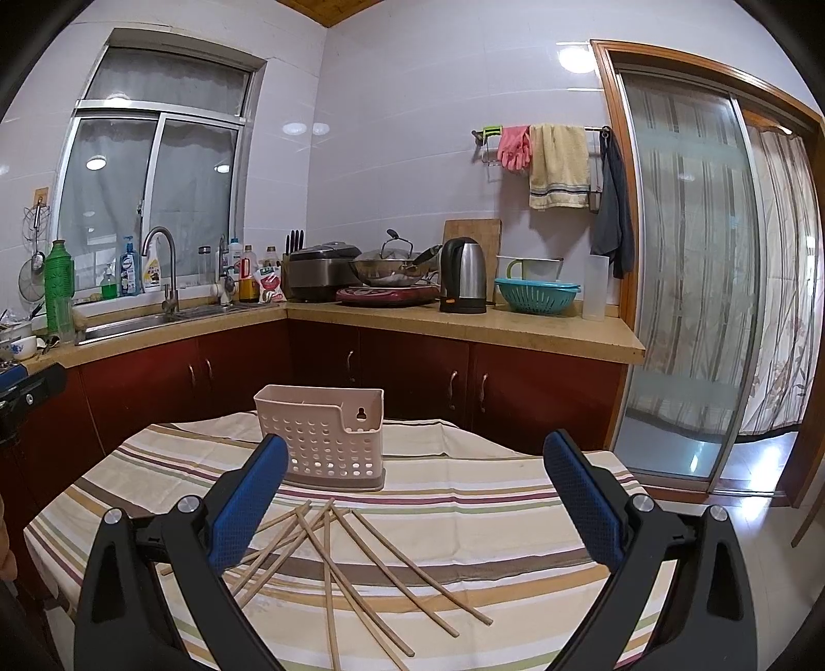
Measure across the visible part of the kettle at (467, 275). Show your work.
Real span ≈ 13.9 cm
Endpoints: (439, 275), (485, 275)
Span in pixels = 485 - 439 = 46 px
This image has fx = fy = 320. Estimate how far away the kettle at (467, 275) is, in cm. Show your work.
Depth = focal length × real span / span in pixels = 320 × 13.9 / 46 = 96.7 cm
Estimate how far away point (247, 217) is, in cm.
141.5
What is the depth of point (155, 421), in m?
0.681
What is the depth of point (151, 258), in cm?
102.7
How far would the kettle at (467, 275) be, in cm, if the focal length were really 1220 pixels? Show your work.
Depth = focal length × real span / span in pixels = 1220 × 13.9 / 46 = 368.7 cm
